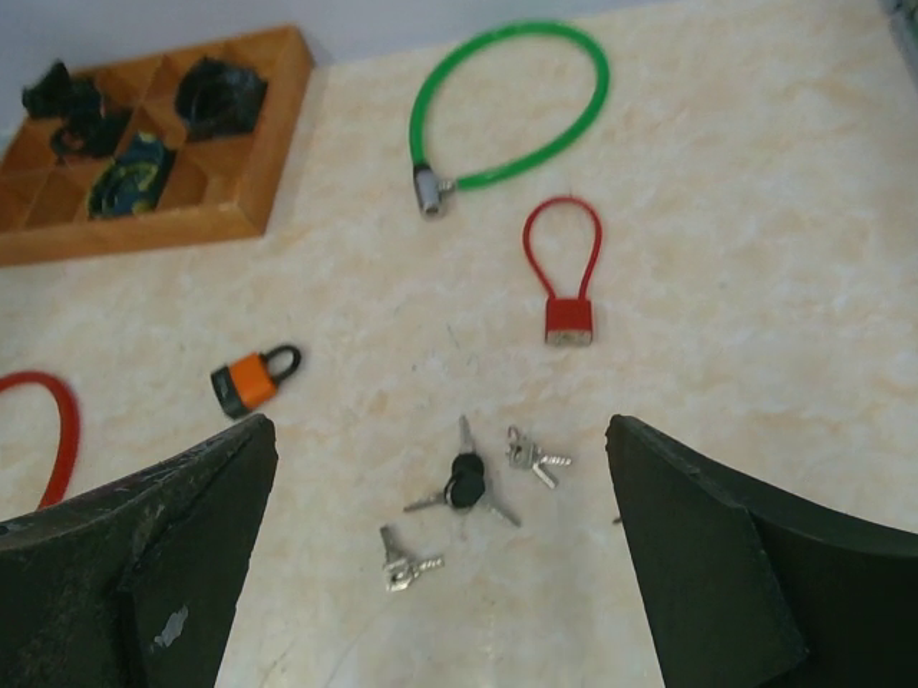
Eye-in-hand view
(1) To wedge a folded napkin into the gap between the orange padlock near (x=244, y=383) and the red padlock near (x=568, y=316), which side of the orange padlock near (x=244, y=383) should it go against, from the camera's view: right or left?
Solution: Right
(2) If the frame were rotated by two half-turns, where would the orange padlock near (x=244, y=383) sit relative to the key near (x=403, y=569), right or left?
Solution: Left
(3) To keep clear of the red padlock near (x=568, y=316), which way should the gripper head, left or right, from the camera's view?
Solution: Left
